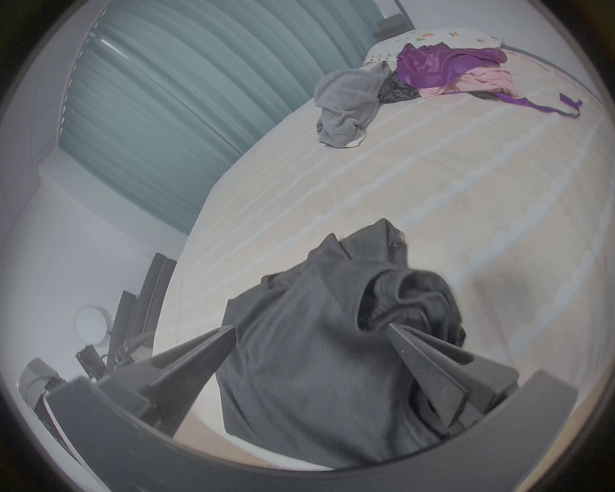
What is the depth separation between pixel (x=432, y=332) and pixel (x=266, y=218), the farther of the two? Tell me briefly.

Estimated 0.262 meters.

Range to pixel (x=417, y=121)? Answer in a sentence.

It's 0.215 meters away.

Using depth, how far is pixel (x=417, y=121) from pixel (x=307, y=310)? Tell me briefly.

About 0.348 meters, straight-line.

